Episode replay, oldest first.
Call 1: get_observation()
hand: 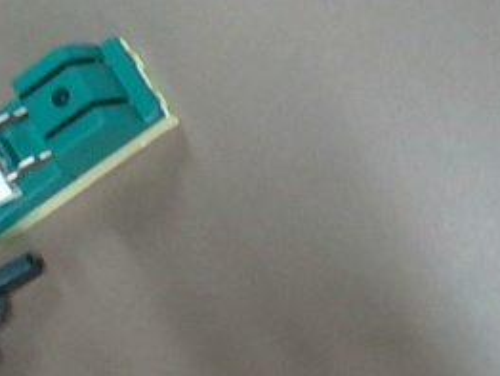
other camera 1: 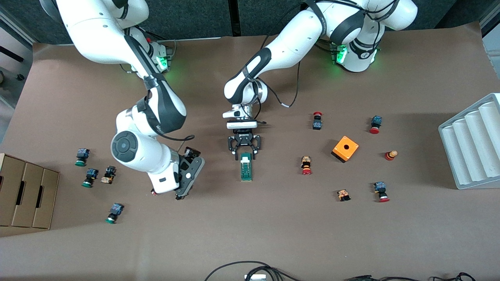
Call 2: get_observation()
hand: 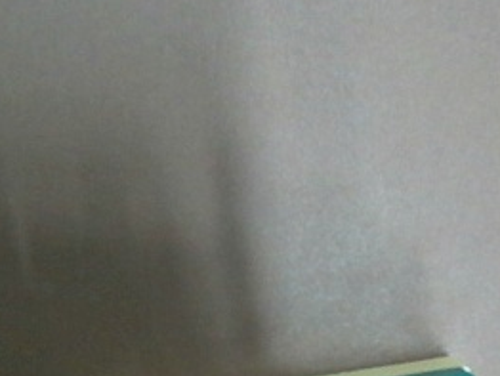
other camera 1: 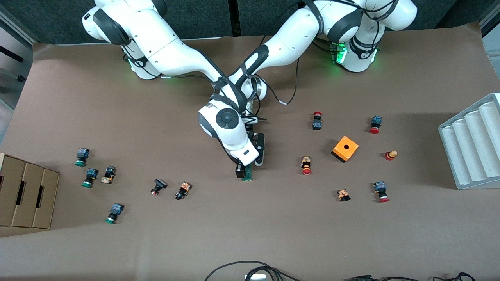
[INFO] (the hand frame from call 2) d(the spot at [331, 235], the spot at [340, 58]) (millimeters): 48
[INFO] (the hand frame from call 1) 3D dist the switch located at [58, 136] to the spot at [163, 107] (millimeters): 54
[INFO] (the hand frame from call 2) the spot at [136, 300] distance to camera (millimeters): 194
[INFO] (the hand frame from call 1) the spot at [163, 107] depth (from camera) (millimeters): 358
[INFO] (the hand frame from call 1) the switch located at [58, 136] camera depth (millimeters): 328
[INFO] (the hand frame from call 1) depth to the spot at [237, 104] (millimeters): 359
